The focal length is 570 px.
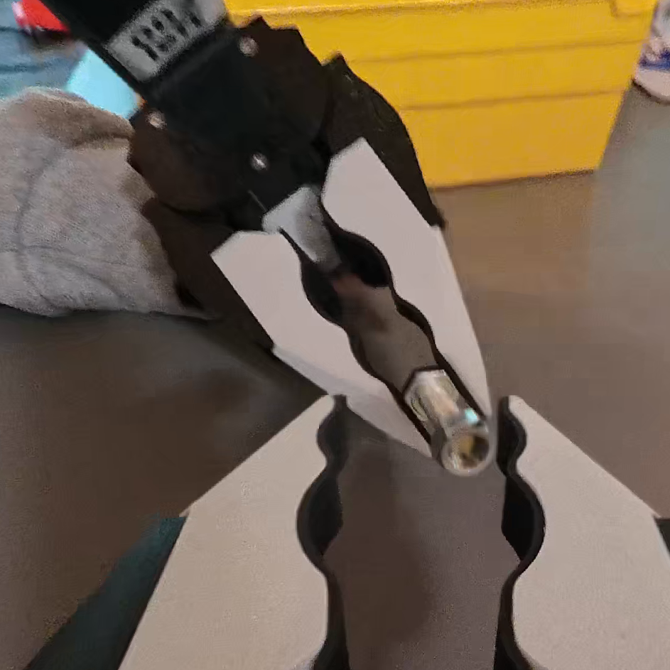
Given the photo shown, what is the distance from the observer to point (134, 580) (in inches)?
3.26

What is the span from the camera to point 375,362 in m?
0.269

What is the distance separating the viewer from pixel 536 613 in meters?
0.068

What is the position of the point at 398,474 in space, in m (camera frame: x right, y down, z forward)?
(0.026, 0.056, 0.214)

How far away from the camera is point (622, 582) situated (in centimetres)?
7.1

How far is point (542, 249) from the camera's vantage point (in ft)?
1.084

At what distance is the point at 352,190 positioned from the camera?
0.207 metres

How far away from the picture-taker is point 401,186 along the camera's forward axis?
20.3cm

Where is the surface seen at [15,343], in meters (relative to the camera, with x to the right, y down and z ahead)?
(-0.146, 0.010, 0.302)

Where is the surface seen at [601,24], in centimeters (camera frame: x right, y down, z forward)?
(15.1, -16.5, 33.7)

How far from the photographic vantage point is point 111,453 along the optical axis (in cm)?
23.9

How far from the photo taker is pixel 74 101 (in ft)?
1.000
